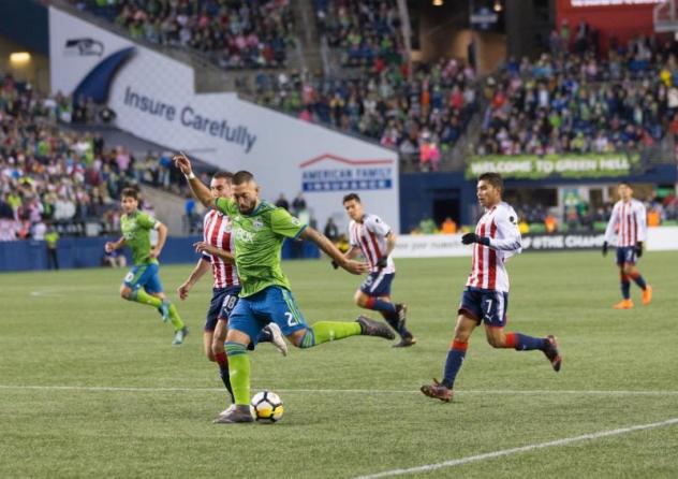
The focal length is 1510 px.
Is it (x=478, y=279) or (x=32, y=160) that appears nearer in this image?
(x=478, y=279)

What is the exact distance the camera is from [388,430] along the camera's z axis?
11.4 m

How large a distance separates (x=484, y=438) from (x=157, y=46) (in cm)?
5360

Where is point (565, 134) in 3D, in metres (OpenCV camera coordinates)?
(9.14, -4.21, 60.69)

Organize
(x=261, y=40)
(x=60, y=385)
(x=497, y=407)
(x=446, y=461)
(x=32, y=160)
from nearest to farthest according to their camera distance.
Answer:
1. (x=446, y=461)
2. (x=497, y=407)
3. (x=60, y=385)
4. (x=32, y=160)
5. (x=261, y=40)

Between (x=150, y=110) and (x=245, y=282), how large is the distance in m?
51.2

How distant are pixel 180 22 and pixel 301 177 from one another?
875 cm

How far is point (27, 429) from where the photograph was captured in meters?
11.8

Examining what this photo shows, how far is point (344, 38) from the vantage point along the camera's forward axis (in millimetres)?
64625

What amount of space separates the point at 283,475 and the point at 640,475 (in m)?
2.19

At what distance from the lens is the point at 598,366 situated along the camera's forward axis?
1612 centimetres

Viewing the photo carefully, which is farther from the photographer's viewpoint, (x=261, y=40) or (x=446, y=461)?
(x=261, y=40)

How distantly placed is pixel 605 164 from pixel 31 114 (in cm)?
2249

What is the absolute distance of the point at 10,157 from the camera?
5244 cm

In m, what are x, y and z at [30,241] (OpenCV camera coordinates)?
(-10.00, 0.05, 48.84)

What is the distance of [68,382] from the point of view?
611 inches

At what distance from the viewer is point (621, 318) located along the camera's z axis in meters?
23.7

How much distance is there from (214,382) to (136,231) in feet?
24.5

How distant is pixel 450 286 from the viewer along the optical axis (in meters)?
34.3

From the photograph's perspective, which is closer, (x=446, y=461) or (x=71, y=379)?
(x=446, y=461)

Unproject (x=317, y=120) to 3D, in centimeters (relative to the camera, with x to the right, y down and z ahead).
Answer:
(-90, -483, 6131)

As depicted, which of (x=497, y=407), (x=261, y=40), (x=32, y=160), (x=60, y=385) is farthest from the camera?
(x=261, y=40)

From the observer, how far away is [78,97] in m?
63.0
